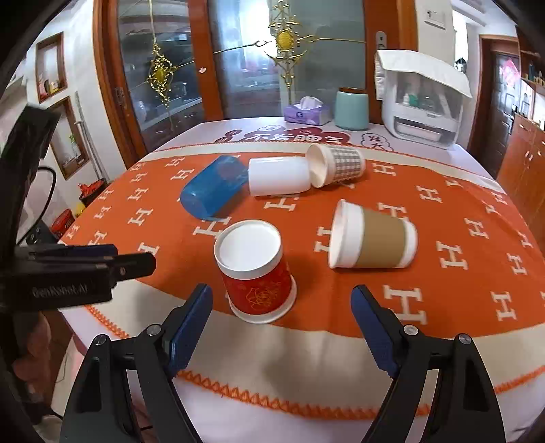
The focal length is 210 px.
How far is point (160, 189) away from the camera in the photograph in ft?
1.33

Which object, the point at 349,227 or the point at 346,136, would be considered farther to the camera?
the point at 346,136

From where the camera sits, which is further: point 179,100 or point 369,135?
point 179,100

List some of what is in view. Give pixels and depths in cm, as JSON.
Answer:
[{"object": "white cup", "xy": [278, 176], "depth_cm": 30.7}, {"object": "tissue box", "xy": [307, 111], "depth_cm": 60.8}, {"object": "teal canister", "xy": [351, 107], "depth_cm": 53.2}, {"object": "checked cup", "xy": [337, 164], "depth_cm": 30.8}, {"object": "blue cup", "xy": [213, 189], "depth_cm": 29.5}, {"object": "red paper cup", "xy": [257, 273], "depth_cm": 14.9}]

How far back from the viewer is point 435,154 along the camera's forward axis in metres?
0.46

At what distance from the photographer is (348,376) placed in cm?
14.8

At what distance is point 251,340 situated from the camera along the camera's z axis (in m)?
0.18

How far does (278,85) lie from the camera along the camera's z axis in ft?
2.28

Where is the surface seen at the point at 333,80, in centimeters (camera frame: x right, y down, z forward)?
(20.0, -59.8, 63.4)

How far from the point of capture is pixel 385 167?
15.61 inches

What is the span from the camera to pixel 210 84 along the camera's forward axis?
70.3 cm

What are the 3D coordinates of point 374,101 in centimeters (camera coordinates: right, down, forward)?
(34.6, -49.7, 61.0)

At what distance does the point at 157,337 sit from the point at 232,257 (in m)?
0.09

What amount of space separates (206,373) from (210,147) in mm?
567

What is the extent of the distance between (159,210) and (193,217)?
0.09 meters

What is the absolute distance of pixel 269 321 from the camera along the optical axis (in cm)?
19.3

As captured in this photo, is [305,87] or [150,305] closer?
[150,305]

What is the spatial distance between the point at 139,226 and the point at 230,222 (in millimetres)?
187
